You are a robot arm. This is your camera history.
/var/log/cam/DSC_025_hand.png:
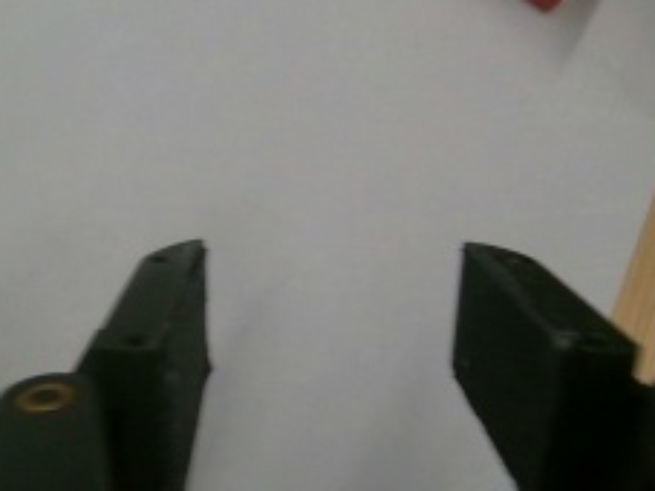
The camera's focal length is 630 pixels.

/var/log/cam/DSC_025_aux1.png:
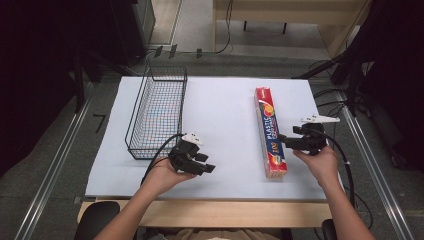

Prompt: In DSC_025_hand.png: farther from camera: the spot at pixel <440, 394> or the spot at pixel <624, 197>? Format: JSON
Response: {"answer": "spot at pixel <624, 197>"}

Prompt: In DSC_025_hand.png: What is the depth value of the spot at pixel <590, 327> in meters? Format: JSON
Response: {"answer_m": 0.080}

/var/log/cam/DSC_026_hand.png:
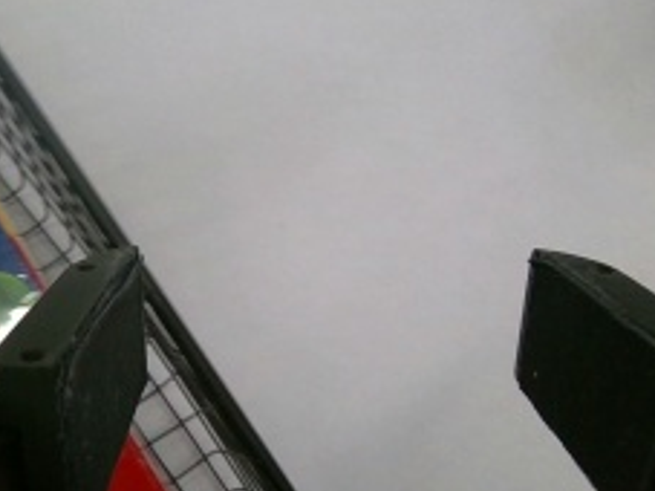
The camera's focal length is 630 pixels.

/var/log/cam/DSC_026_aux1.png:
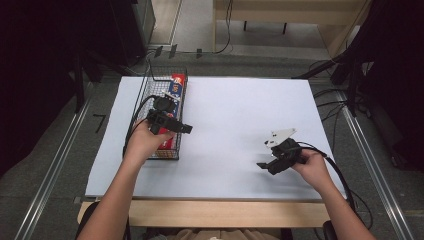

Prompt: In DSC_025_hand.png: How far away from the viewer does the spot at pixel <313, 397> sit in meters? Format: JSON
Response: {"answer_m": 0.158}

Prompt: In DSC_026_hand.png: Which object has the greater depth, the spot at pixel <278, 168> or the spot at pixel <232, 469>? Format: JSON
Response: {"answer": "spot at pixel <278, 168>"}

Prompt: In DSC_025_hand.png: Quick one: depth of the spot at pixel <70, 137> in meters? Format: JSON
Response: {"answer_m": 0.163}

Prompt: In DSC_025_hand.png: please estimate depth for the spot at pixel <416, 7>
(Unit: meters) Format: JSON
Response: {"answer_m": 0.225}

